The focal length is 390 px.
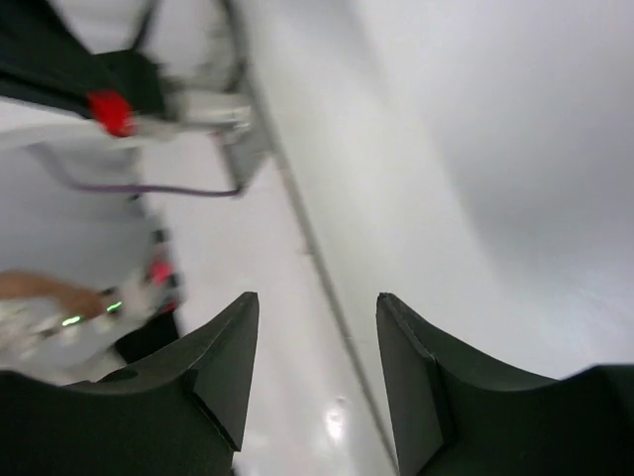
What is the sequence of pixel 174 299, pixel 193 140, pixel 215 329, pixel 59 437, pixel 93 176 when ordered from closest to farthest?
pixel 59 437
pixel 215 329
pixel 193 140
pixel 174 299
pixel 93 176

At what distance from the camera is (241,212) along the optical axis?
539 millimetres

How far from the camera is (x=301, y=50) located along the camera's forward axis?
38.1 cm

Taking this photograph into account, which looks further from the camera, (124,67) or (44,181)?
(44,181)

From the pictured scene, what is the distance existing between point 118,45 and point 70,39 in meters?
0.711

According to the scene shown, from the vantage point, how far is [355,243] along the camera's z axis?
1.206 ft

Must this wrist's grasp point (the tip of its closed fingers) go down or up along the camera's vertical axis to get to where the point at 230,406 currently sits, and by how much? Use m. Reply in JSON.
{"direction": "down", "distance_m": 0.020}

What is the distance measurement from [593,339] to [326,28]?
31.7 cm

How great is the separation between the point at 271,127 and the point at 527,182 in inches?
11.77

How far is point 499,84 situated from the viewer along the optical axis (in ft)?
0.770

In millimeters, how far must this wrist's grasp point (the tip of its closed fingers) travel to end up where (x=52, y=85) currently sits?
138

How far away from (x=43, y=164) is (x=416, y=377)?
1239mm

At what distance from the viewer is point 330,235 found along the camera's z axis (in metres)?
0.396

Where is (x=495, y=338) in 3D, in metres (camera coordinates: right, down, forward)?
(0.118, 0.066, 0.267)

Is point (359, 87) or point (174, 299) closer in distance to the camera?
point (359, 87)

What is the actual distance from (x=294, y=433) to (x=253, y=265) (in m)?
0.236

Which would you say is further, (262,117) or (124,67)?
(262,117)

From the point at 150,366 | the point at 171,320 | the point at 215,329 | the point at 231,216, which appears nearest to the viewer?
the point at 150,366

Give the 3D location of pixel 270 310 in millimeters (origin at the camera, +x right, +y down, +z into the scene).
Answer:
(-71, 90, 519)

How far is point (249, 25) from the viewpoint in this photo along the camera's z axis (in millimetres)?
448

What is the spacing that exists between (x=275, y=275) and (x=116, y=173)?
3.003 feet

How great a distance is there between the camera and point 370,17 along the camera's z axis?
30.5cm

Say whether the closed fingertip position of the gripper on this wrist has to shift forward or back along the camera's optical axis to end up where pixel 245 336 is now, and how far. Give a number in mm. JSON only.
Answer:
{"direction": "back", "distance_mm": 30}

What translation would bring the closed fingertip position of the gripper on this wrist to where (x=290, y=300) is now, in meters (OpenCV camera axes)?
(-0.038, 0.048, 0.323)

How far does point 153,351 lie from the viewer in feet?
3.408

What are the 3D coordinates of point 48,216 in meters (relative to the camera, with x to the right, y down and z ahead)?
(-0.863, -0.082, 1.205)

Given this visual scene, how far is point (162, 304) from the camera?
3.181 feet
